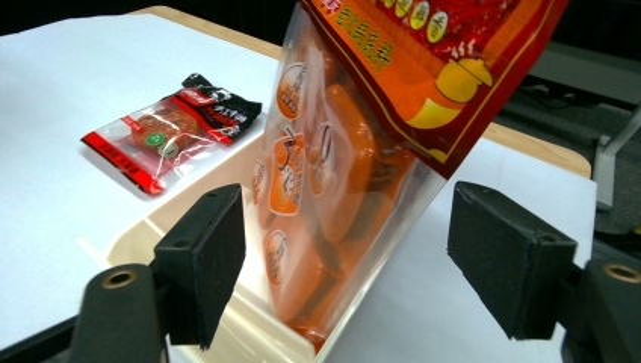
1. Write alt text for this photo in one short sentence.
Two black gripper fingers are on either side of a red and orange food package above a white table.
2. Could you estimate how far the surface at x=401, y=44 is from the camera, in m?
0.112
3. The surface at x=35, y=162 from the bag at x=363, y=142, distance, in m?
0.340
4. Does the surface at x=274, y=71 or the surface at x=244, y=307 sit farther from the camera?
surface at x=274, y=71
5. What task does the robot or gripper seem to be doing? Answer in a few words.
Handling packaged food
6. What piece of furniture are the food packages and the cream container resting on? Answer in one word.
Table
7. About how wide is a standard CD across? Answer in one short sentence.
A standard CD is about 12 centimetres across.
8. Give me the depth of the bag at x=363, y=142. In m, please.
0.124
